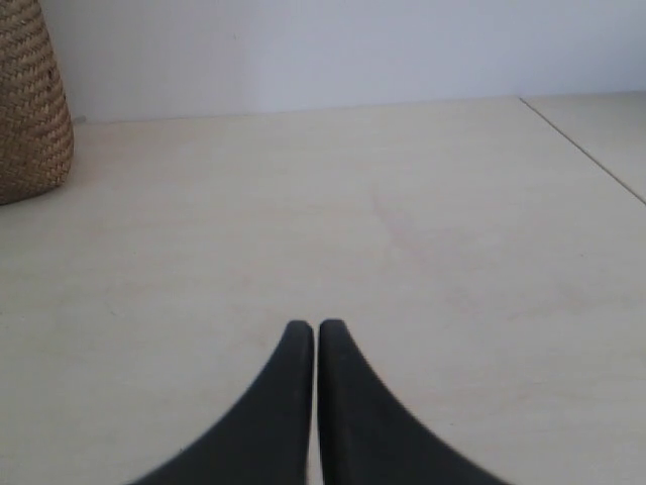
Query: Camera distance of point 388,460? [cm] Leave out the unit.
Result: 6.4
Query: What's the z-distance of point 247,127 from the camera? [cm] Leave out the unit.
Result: 63.4
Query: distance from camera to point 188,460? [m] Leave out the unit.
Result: 0.063
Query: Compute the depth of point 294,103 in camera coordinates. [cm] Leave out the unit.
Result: 66.3
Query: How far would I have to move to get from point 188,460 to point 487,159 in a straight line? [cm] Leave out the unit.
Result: 54.4
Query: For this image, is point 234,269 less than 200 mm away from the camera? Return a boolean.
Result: false
